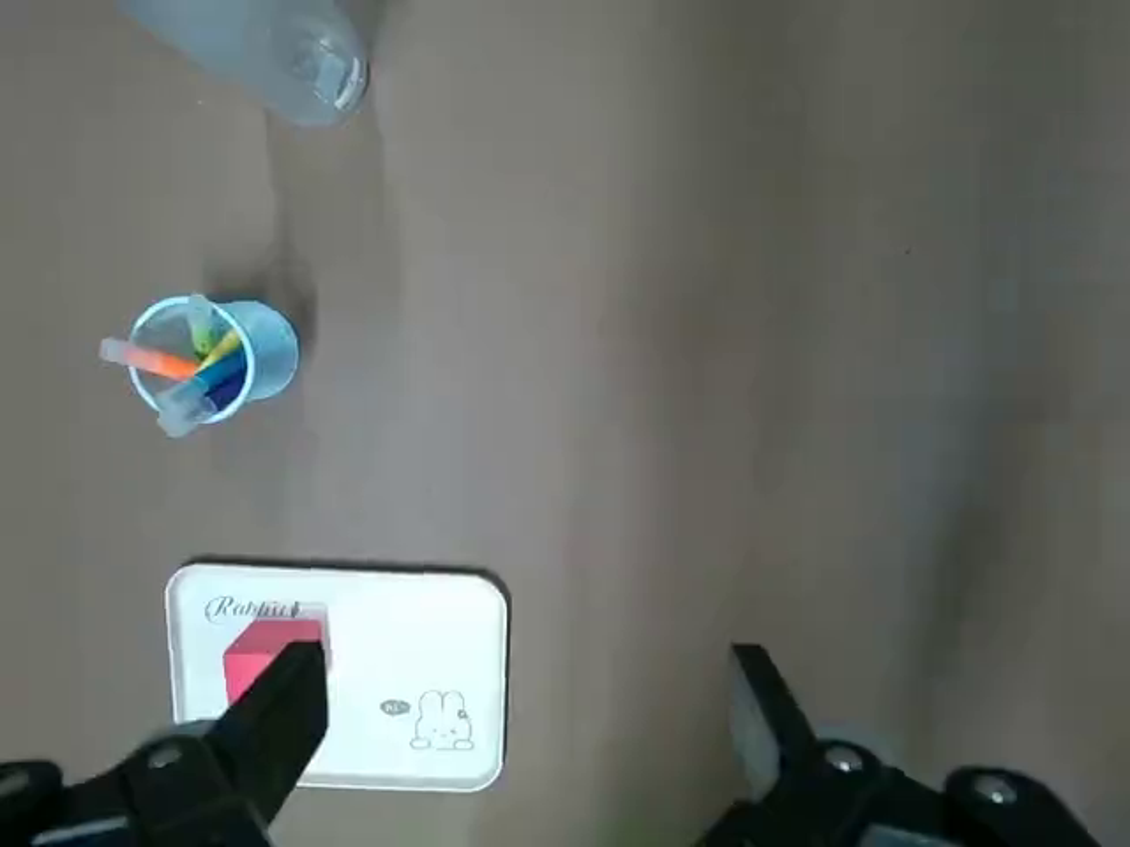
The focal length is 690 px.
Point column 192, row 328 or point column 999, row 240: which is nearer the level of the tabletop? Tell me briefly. Point column 999, row 240 is lower.
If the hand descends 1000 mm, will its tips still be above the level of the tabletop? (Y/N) N
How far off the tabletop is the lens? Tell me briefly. The camera is at 584 mm.
